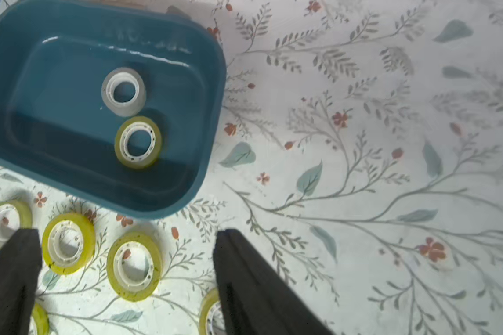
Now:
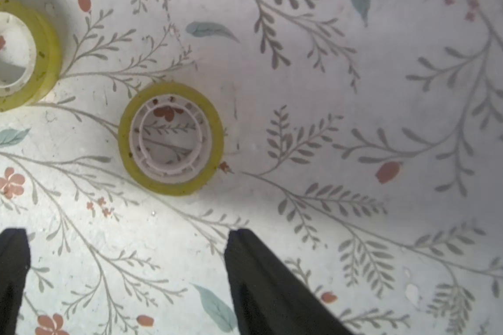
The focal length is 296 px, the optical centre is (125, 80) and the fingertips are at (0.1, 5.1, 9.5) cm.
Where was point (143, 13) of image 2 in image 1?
[208, 243]
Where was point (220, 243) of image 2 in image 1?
out of view
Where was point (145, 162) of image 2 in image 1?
out of view
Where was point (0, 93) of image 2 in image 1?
[132, 289]
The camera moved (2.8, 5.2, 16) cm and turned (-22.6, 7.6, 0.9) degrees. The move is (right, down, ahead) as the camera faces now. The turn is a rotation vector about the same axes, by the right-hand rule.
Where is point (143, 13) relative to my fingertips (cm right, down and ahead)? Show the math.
Same point in image 1: (208, 243)
Lens distortion: small, but non-square pixels can throw off triangulation
Depth ≈ 14.3 cm
Right of the camera ≈ 0.9 cm
Down from the camera ≈ -3.0 cm
Offset = (right, down, depth) - fingertips = (0.9, -3.0, 14.3) - (0.1, 5.1, 9.5) = (0.8, -8.1, 4.8) cm
Between the fingers? no
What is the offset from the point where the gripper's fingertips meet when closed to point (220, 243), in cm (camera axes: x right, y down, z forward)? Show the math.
Same point in image 1: out of view, so can't triangulate
Depth ≈ 14.2 cm
Right of the camera ≈ 4.6 cm
Down from the camera ≈ 7.3 cm
Offset = (right, down, depth) - fingertips = (4.6, 7.3, 14.2) - (0.1, 5.1, 9.5) = (4.5, 2.2, 4.7) cm
Between the fingers? no
